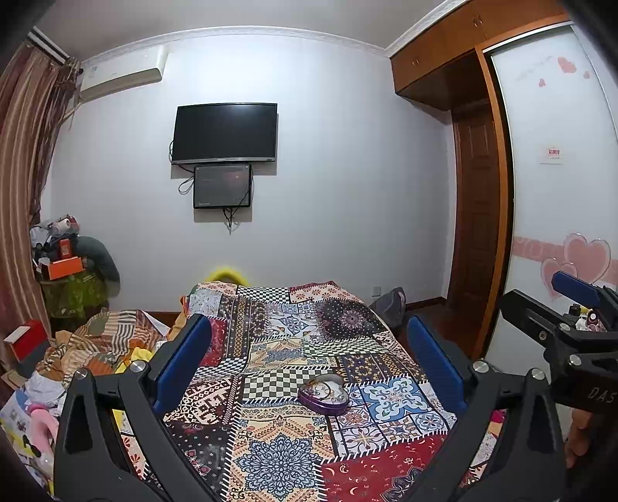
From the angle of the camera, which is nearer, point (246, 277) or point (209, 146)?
point (209, 146)

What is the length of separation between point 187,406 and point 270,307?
615mm

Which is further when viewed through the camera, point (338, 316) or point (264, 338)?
point (338, 316)

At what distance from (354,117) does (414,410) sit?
1.900m

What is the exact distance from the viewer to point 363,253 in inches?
74.42

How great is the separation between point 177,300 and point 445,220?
2492 mm

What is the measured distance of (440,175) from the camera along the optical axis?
197.2cm

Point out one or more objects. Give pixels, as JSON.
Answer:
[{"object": "bed", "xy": [270, 455]}]

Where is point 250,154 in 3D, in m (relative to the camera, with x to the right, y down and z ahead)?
(-0.394, -0.629, 1.466)

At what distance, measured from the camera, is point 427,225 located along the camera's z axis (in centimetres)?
201.8

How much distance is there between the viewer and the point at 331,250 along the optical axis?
71.39 inches

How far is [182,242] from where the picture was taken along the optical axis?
150.5 cm

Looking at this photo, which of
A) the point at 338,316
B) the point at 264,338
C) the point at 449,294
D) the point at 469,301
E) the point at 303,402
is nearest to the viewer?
the point at 303,402

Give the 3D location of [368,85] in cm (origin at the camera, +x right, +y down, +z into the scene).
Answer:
(50.5, -140.1, 164.1)

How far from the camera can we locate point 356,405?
0.394 metres

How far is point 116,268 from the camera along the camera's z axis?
1351 millimetres

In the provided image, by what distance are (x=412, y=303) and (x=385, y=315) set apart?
26.55 inches

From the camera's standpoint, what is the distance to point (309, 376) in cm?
48.9
